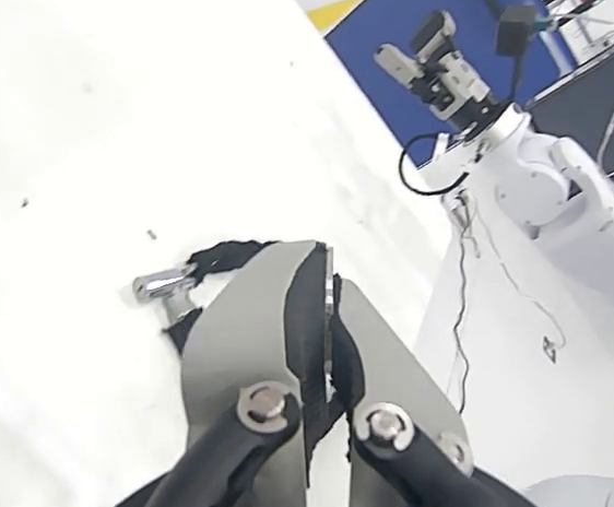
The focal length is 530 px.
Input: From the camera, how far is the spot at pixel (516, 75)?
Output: Its depth is about 0.556 m.
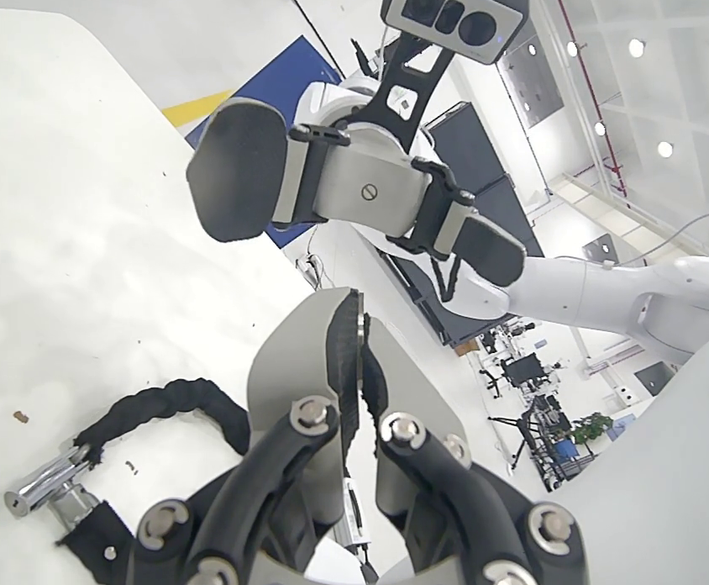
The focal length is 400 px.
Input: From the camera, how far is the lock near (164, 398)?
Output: Its depth is about 0.322 m.
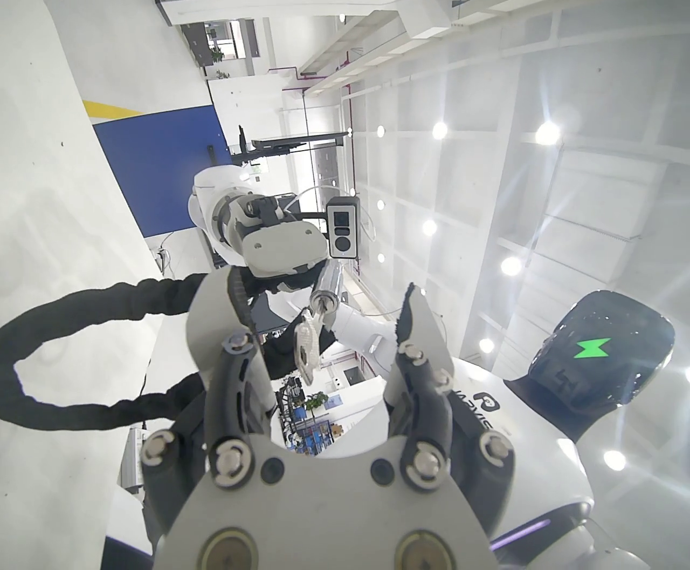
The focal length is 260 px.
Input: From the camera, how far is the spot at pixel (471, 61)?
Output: Its depth is about 3.256 m.
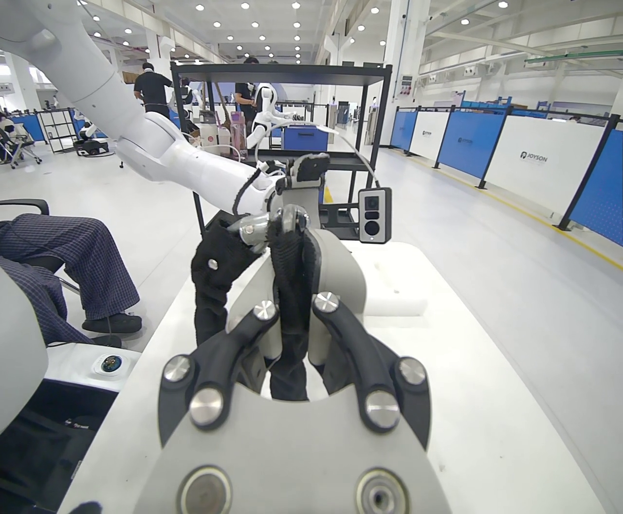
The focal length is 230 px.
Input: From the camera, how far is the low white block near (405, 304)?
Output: Its depth is about 0.434 m.
